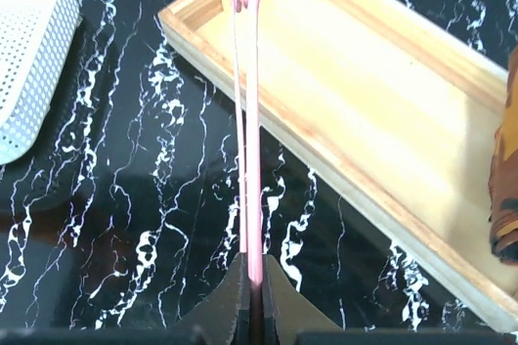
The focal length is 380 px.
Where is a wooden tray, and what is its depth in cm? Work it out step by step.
Location: (375, 97)
Edge pixels: (352, 204), (483, 55)
Span in pixels = sqrt((483 - 352)**2 + (204 - 55)**2) = 198 px
Physical span ~ 24.6 cm
Distance from the camera = focal length * physical span / span in pixels = 380 * 24.6 / 198 = 47.2 cm
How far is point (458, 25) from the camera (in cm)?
54.5
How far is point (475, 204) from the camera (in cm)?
44.1
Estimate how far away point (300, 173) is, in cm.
47.5
